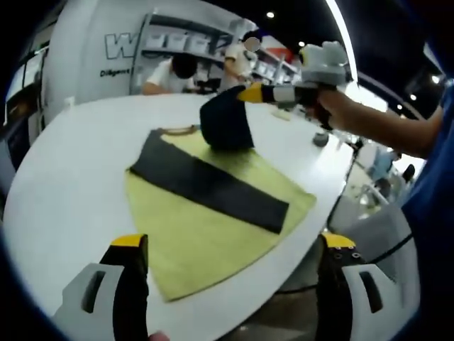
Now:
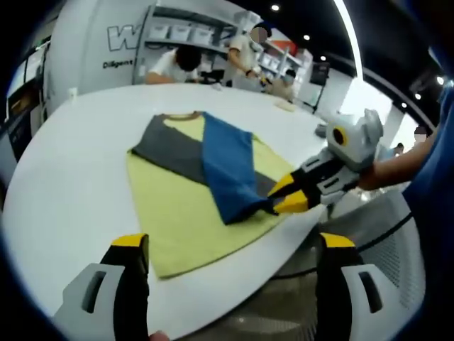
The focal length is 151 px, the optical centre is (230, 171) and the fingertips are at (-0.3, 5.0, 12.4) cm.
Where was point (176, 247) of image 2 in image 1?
[182, 269]
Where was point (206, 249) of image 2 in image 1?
[210, 270]
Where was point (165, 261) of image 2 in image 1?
[171, 282]
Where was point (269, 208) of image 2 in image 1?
[269, 226]
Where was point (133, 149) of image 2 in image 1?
[131, 167]
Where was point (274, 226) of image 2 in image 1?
[276, 244]
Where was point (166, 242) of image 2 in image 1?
[171, 265]
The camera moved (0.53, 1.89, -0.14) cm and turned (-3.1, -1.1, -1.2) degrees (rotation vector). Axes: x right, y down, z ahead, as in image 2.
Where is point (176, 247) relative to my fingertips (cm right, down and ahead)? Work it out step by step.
Match in image 1: (182, 269)
Lens distortion: too large to triangulate
Depth: about 16.0 cm
Right of the camera: about -6.6 cm
Down from the camera: about 9.4 cm
From the fingertips = (right, down, depth) - fingertips = (-6.6, 9.4, 16.0) - (-0.3, 5.0, 12.4) = (-6.3, 4.4, 3.6) cm
Would closing now pinch that exact spot? no
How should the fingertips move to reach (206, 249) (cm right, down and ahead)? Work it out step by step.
Match in image 1: (210, 270)
Lens distortion: too large to triangulate
Depth: about 16.9 cm
Right of the camera: about -3.1 cm
Down from the camera: about 9.8 cm
From the fingertips = (right, down, depth) - fingertips = (-3.1, 9.8, 16.9) - (-0.3, 5.0, 12.4) = (-2.8, 4.8, 4.5) cm
Would closing now pinch that exact spot? no
